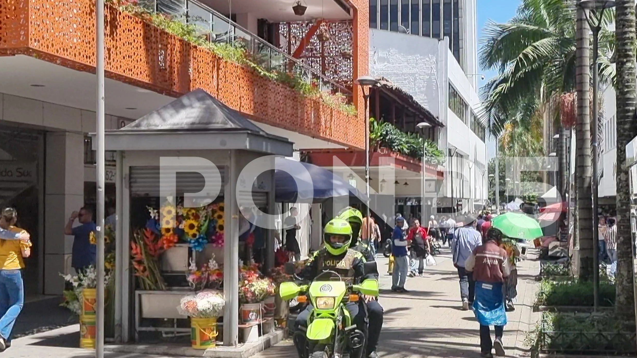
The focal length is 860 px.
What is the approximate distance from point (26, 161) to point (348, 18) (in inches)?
418

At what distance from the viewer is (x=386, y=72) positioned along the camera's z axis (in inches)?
1895

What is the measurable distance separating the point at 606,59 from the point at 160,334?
17968 mm

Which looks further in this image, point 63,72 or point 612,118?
point 612,118

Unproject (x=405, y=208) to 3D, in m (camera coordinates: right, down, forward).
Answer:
(4.72, 1.63, 46.62)

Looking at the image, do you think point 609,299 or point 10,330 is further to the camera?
point 609,299

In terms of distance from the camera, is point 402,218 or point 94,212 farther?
point 402,218

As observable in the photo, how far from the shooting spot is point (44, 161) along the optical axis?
1564cm

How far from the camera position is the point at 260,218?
12376 millimetres

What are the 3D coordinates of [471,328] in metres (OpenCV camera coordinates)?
(2.28, 2.24, 12.76)

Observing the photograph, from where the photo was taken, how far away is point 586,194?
1577 cm

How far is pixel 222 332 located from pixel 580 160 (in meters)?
8.70

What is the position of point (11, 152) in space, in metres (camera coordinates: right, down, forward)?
(-5.22, -0.45, 15.00)

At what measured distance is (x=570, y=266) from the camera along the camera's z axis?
2091 cm

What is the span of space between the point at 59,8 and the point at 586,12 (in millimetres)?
9730

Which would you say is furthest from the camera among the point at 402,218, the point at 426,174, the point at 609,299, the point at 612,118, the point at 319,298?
the point at 612,118

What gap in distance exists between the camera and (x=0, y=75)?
37.2 ft

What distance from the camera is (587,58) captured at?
647 inches

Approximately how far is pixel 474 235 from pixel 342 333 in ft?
24.7

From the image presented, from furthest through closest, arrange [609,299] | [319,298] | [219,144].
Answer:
[609,299]
[219,144]
[319,298]

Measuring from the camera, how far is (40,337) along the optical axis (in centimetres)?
1147

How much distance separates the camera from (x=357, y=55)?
23.2m

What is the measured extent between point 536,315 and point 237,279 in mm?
6272
